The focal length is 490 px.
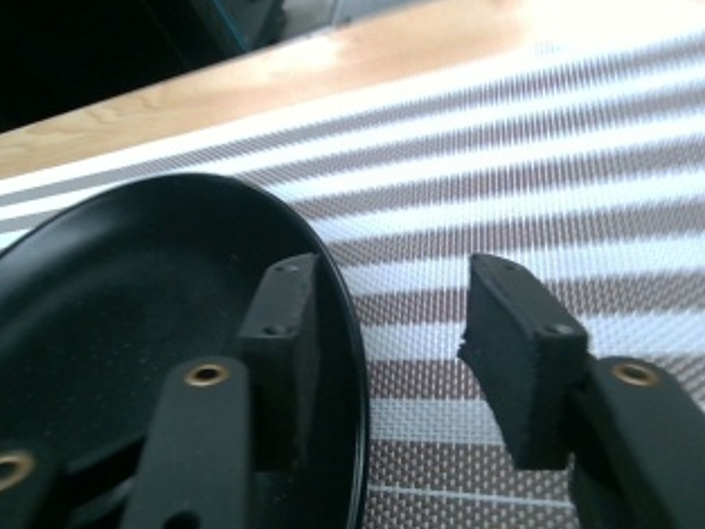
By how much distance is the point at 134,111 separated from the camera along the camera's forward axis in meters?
0.300

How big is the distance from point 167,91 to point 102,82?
3.615 feet

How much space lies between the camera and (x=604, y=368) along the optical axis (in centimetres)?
7.3

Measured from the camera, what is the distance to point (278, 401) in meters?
0.069

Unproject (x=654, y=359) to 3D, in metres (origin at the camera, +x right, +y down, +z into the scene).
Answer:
(0.072, 0.023, 0.117)

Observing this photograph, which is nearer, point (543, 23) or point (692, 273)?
point (692, 273)

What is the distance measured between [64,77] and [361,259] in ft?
4.367

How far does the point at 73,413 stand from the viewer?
0.578 feet

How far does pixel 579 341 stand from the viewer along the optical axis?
0.072 meters

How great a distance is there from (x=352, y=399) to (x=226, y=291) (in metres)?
0.090

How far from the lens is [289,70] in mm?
254

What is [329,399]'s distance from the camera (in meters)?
0.098

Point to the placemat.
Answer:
(607, 199)

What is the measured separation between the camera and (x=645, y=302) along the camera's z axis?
0.124m

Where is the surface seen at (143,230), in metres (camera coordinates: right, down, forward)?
(-0.084, -0.014, 0.197)

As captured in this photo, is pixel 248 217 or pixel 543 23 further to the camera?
pixel 543 23

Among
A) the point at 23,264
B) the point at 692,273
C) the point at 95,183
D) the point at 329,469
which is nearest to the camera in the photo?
the point at 329,469

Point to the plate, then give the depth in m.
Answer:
(102, 334), 0.188 m

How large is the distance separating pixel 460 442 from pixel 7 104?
4.592 ft
